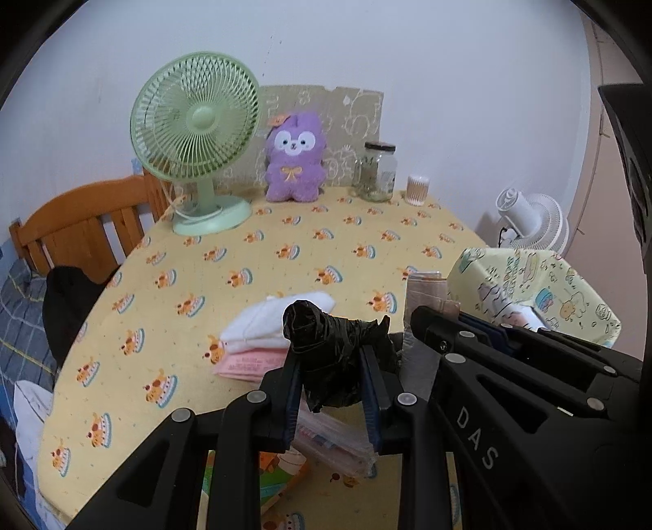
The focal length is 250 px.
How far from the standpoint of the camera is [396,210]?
53.6cm

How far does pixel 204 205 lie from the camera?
0.442m

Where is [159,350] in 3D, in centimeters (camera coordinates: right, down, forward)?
(-18.3, 7.0, 21.9)

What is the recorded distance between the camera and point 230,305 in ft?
0.921

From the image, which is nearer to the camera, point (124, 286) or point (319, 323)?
point (319, 323)

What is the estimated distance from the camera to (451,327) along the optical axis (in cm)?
10.5

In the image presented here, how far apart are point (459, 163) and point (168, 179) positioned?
76.7 cm

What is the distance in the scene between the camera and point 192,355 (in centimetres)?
22.2

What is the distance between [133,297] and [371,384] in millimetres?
346

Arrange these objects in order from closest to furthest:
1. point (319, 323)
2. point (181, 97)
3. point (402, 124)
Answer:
point (319, 323) < point (181, 97) < point (402, 124)

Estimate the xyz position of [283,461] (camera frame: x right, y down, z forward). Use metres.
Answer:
(-0.030, 0.116, 0.134)

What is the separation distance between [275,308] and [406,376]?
0.127 meters

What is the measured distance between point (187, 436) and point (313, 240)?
14.67 inches

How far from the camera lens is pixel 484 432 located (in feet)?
0.144

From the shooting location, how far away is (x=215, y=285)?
0.309m

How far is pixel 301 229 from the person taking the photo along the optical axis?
43.5 centimetres

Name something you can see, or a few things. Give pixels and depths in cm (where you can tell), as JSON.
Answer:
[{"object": "folded white cloth", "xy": [277, 322]}, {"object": "yellow tablecloth", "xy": [244, 261], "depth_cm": 35.4}]

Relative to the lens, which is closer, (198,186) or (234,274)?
(234,274)
